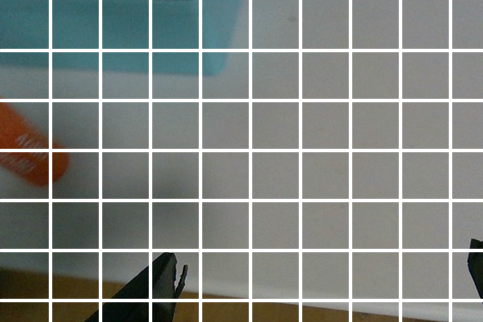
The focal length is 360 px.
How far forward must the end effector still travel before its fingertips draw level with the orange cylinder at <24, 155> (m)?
Roughly 0.200 metres.
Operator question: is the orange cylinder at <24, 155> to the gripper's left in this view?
Yes.
